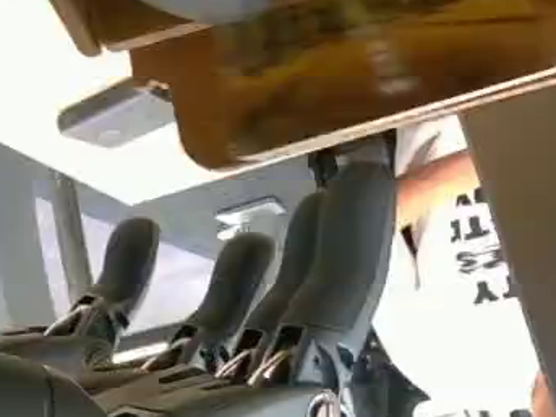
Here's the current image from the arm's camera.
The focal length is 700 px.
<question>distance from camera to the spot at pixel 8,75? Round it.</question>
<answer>37 centimeters</answer>
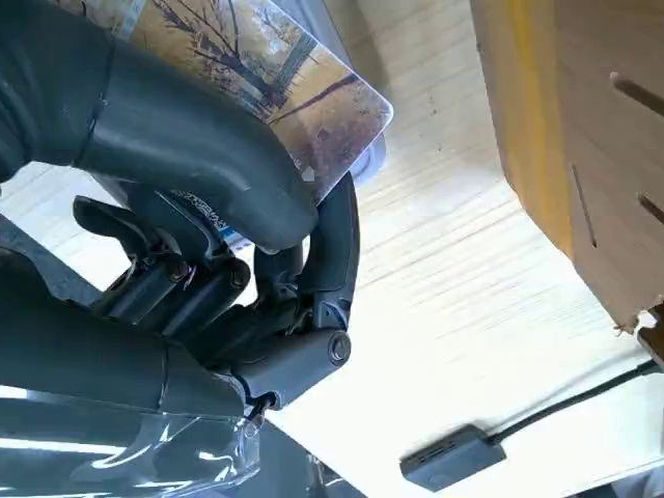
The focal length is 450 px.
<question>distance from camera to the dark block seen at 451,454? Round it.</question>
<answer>35 centimeters</answer>
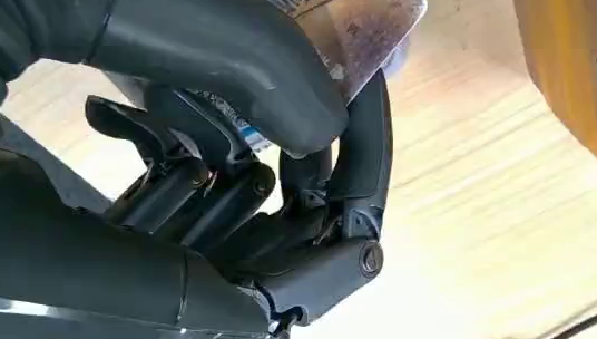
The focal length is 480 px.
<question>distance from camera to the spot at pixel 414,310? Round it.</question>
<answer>30 centimeters</answer>
